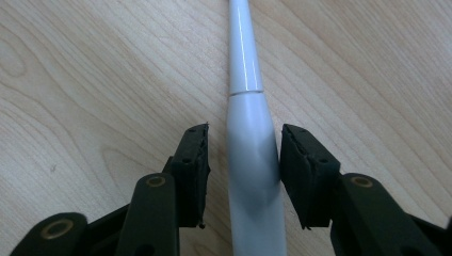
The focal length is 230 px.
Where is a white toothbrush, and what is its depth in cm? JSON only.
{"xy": [251, 160], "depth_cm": 8.6}
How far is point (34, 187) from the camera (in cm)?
11.5
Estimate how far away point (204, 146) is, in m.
0.084
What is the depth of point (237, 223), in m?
0.089
